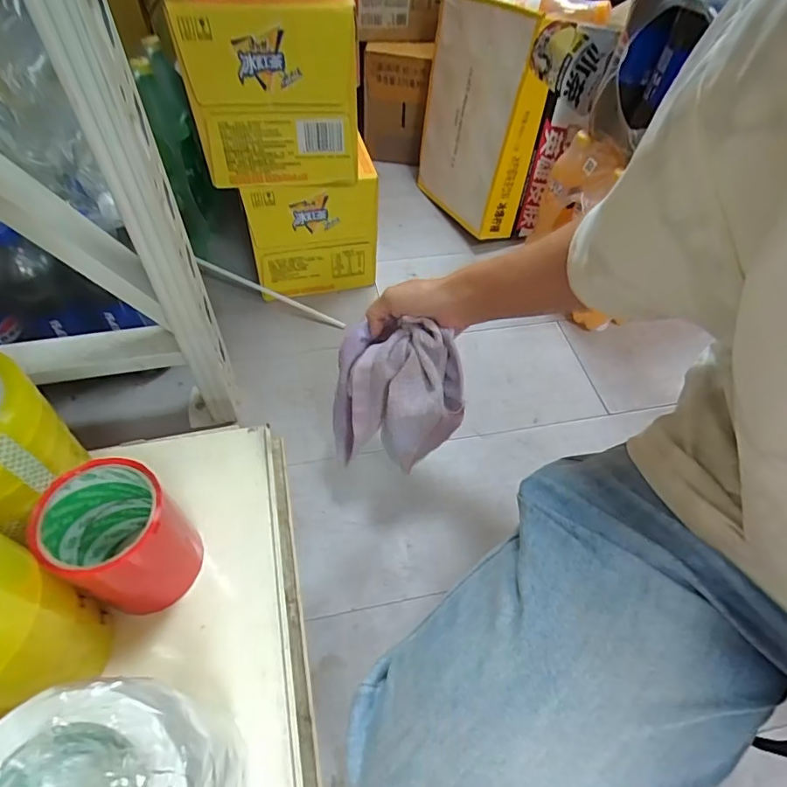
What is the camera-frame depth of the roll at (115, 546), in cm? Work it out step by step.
Opposite edges: (45, 490), (196, 578)
Real span across the line of sight ≈ 14.3 cm
Span in pixels = √((196 − 45)² + (578 − 490)²) = 175 px
Focal length ≈ 490 px
Distance from the camera = focal length × real span / span in pixels = 490 × 14.3 / 175 = 40.0 cm
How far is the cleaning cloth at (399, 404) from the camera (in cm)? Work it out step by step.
Opposite edges: (406, 318), (406, 472)
Real span across the line of sight ≈ 17.1 cm
Span in pixels = 472 − 318 = 154 px
Distance from the camera = focal length × real span / span in pixels = 490 × 17.1 / 154 = 54.4 cm
